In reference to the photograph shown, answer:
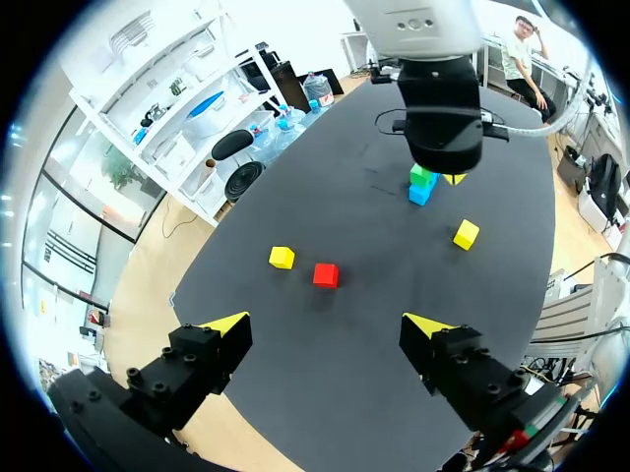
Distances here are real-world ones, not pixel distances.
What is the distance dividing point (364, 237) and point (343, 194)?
4.15 inches

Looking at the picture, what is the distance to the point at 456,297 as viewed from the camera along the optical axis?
25.4 cm

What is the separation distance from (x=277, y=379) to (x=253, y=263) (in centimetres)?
22.5

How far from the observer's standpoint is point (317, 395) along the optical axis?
0.252 meters

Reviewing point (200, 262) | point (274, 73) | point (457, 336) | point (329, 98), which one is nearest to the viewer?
point (457, 336)

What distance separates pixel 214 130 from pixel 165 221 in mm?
1607

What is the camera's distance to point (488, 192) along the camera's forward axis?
11.76 inches

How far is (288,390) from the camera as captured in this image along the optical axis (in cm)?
26.6

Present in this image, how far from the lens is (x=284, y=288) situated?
349 mm

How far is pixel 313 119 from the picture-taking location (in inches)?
49.60

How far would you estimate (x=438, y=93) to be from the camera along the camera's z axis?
117 mm

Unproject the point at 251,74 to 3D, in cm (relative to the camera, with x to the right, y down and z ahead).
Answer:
(-69.2, -157.2, 139.6)

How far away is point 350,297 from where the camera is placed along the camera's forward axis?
308 mm

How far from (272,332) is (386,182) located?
346 mm

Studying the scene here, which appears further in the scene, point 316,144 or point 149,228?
point 149,228

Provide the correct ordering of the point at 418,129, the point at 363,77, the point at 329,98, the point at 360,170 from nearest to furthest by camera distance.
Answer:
the point at 418,129
the point at 360,170
the point at 329,98
the point at 363,77

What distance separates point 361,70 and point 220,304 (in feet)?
10.956

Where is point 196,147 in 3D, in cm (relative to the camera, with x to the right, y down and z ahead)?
(-97.9, -70.6, 124.5)

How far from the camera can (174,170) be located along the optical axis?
109.7 cm

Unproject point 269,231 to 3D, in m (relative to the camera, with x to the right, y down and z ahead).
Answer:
(-0.114, -0.018, 0.415)

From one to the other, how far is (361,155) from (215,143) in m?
1.281

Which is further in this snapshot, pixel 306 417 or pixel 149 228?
pixel 149 228

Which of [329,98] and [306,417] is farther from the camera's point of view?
[329,98]
